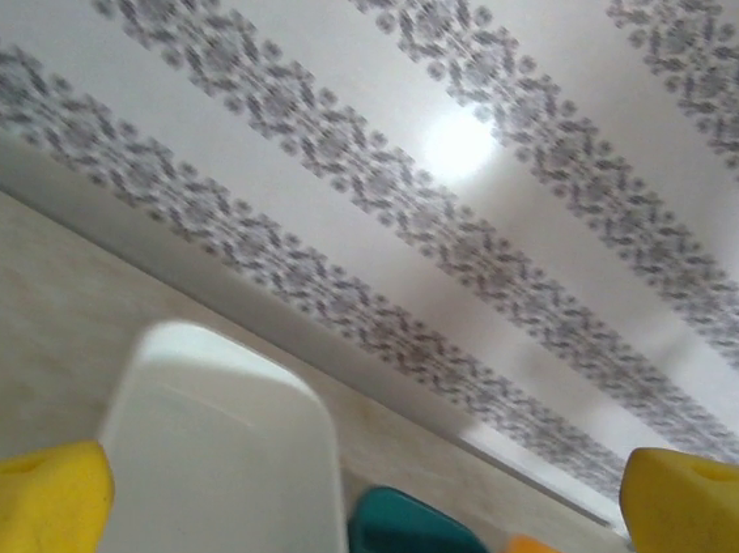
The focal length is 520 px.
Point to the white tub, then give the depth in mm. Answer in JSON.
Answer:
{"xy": [213, 476], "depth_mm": 367}

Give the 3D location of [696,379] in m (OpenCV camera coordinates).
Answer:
(0.437, 0.138, 0.686)

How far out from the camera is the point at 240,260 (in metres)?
0.524

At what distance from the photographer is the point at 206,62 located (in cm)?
42.7

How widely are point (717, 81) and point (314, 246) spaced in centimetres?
41.2

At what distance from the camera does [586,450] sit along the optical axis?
74.0 centimetres

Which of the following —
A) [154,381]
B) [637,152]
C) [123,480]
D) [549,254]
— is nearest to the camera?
[123,480]

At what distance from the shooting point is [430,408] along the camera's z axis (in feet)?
2.160

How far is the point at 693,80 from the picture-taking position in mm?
480

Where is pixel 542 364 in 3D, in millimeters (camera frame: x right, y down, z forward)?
(216, 110, 645)

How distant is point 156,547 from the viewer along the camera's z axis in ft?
1.001

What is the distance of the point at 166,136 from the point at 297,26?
0.149m

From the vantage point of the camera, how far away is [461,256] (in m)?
0.551

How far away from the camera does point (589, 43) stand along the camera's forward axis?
45.1 cm

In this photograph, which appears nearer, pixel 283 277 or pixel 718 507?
pixel 718 507

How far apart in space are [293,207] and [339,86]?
12.1cm

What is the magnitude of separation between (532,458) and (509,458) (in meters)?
0.036

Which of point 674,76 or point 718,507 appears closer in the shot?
point 718,507
